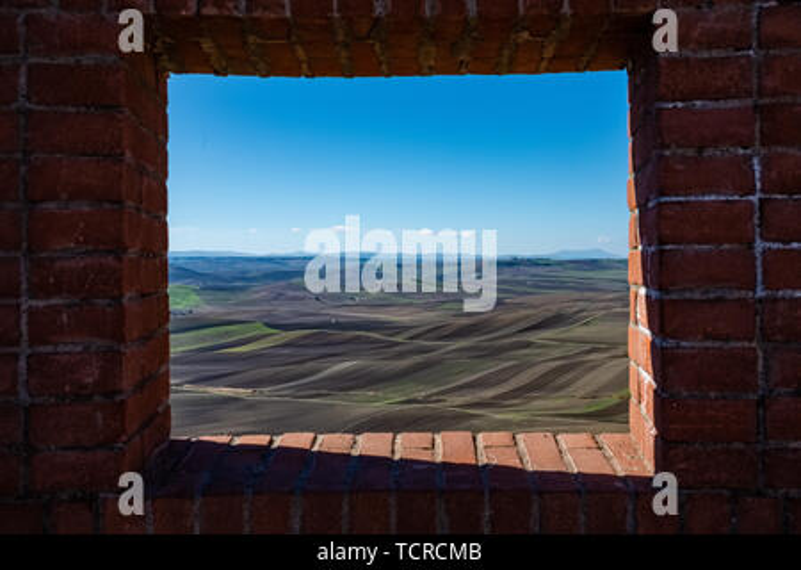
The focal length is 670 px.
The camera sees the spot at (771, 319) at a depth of 1.41 metres.
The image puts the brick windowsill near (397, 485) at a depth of 1.49 metres.
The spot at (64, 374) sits 1.41 metres from the camera.
